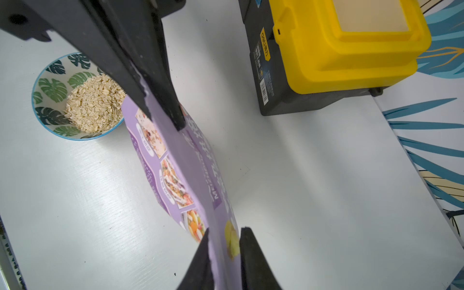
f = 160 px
With the gripper as reference, the bowl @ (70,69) sits to the left.
Depth-wise, along the approach, the bowl lies in front of the fingers by 19 centimeters.
In the wrist camera frame, the gripper points at the bowl by going up.
